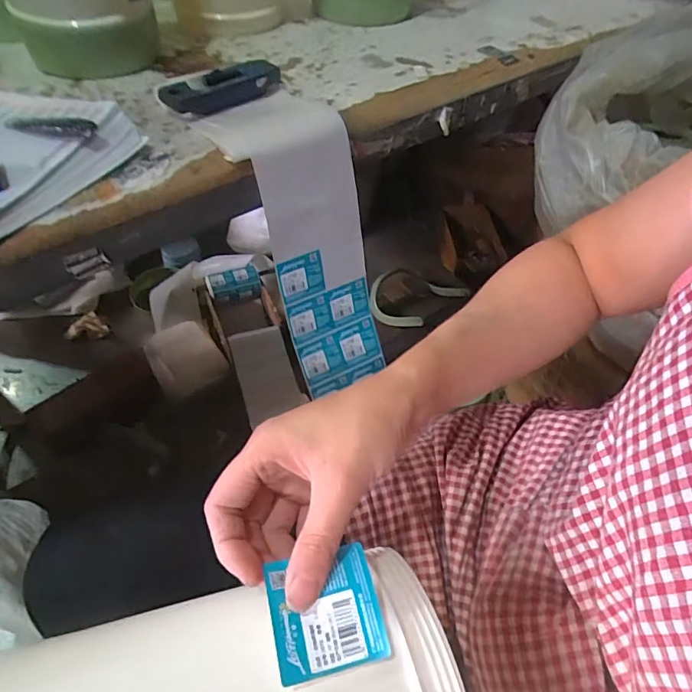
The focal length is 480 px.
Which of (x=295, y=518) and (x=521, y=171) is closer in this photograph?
(x=295, y=518)

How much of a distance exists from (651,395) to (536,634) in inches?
6.41

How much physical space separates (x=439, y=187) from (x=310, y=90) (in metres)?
0.911

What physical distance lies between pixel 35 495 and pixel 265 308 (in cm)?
59.7

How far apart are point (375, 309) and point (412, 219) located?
0.485m

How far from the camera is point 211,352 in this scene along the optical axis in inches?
42.24

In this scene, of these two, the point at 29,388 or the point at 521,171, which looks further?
the point at 521,171

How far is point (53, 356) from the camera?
120.8 cm

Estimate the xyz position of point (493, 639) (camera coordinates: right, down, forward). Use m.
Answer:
(0.093, 0.186, 0.302)

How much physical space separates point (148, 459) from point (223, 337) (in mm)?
311

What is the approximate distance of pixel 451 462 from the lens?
1.310ft

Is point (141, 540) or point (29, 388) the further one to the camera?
point (29, 388)

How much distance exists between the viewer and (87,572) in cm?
30.4

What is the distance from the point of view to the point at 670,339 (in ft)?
0.790

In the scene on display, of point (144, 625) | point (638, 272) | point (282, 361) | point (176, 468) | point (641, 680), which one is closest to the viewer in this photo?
point (641, 680)

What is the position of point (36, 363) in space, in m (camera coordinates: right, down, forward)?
(-0.724, 0.040, 1.115)

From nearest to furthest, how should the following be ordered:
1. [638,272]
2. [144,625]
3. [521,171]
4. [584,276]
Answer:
1. [144,625]
2. [638,272]
3. [584,276]
4. [521,171]

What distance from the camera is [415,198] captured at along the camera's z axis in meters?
1.419

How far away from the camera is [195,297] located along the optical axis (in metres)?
1.171

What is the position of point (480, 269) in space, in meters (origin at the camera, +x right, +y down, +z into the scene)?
(0.368, -0.208, 1.306)

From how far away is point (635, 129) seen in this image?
54.5 cm

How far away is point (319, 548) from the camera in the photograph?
0.240 meters

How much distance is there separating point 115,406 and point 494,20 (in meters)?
0.955
